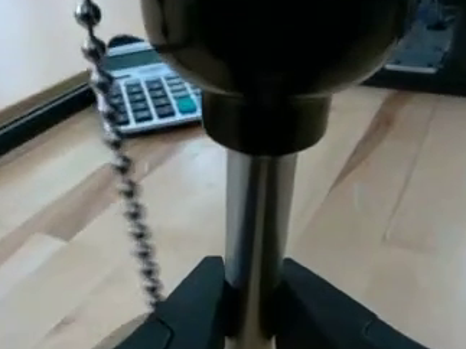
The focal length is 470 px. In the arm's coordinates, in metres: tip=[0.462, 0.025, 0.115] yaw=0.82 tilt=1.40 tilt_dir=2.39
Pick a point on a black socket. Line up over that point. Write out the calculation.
Black socket: pixel (283, 5)
Spot straight below the gripper: below the image
Error right in the image: about 0.002 m
Error up in the image: about -0.021 m (as if seen from straight overhead; perspective puts the point's pixel above the landing spot)
Image right, in the arm's axes = (cos(yaw), sin(yaw)) = (cos(0.82), sin(0.82)) = (0.682, 0.731)
Image up, in the arm's axes = (-sin(yaw), cos(yaw)) = (-0.731, 0.682)
Move = error right * image right + error up * image up = 0.002 * (0.682, 0.731) + (-0.021) * (-0.731, 0.682) = (0.017, -0.013) m
Goal = tip + move = (0.462, 0.025) + (0.017, -0.013) = (0.479, 0.012) m
Length of the move = sqrt(0.017^2 + (-0.013)^2) = 0.021 m
Lined up already (within 0.02 m)? 0.021 >= 0.02, so no
